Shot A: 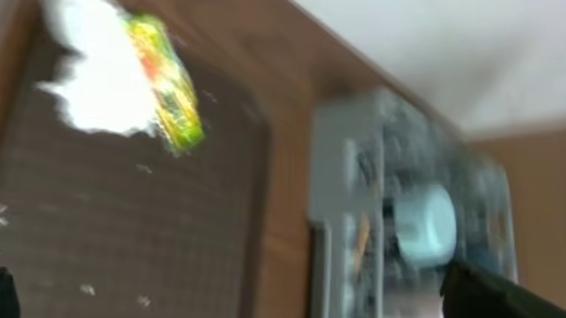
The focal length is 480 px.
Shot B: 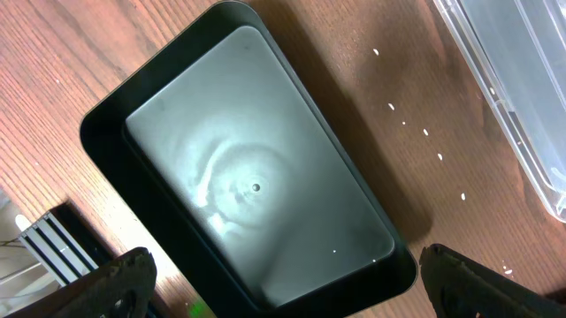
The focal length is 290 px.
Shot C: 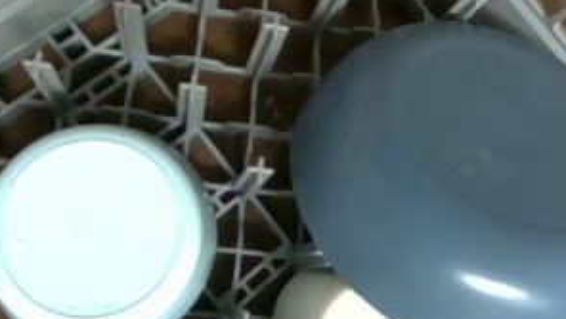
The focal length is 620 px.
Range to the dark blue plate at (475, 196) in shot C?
276 millimetres from the camera.
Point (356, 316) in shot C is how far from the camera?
285 millimetres from the camera.
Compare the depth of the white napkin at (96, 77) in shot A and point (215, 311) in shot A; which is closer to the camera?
That's the white napkin at (96, 77) in shot A.
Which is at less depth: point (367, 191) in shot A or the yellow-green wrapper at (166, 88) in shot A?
The yellow-green wrapper at (166, 88) in shot A is nearer the lens.
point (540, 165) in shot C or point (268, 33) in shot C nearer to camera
Pretty sure it's point (540, 165) in shot C.
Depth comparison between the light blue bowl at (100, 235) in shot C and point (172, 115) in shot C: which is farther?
Point (172, 115) in shot C, I'd say.
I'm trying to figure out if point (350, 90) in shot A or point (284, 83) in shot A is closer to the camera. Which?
Should be point (284, 83) in shot A.
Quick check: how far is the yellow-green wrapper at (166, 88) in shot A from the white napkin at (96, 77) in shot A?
I'd say 75 millimetres.
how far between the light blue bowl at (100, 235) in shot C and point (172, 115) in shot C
About 116 millimetres.
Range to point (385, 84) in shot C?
Depth: 303 millimetres.
